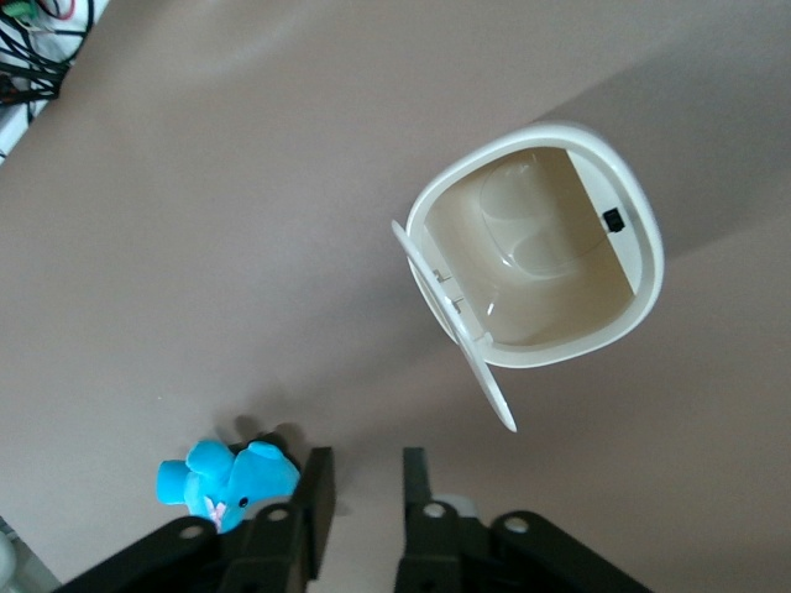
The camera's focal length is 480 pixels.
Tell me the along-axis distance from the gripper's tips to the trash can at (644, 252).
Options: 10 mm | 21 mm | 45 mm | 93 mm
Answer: 93 mm
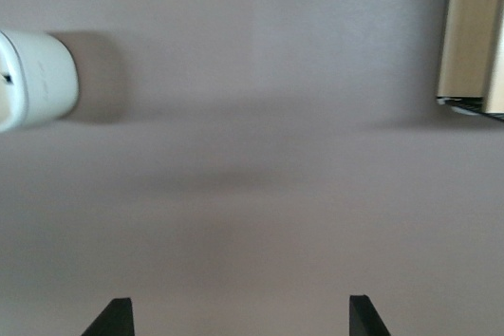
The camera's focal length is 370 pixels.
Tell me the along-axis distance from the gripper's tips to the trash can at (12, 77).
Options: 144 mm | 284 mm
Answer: 284 mm
